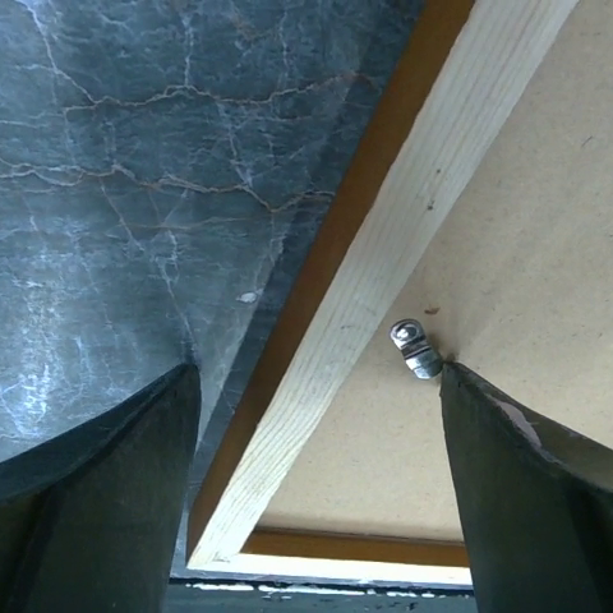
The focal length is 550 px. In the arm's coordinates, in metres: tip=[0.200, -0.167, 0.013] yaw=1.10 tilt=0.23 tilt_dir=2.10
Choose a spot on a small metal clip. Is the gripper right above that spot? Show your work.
Small metal clip: at (423, 360)
Going straight down, the gripper lands at: (318, 377)
Offset right in the picture ≈ 0.027 m
Offset up in the picture ≈ 0.006 m
Picture right, in the arm's axes = (cos(yaw), sin(yaw)) = (cos(1.10), sin(1.10)) = (0.454, 0.891)
Picture up, in the arm's axes = (-sin(yaw), cos(yaw)) = (-0.891, 0.454)
Move = offset right * picture right + offset up * picture up = 0.027 * (0.454, 0.891) + 0.006 * (-0.891, 0.454) = (0.007, 0.027) m
Target = tip + move = (0.200, -0.167) + (0.007, 0.027) = (0.207, -0.140) m
Length of the move = sqrt(0.007^2 + 0.027^2) = 0.028 m
Lined up (within 0.02 m)? 0.028 >= 0.02, so no
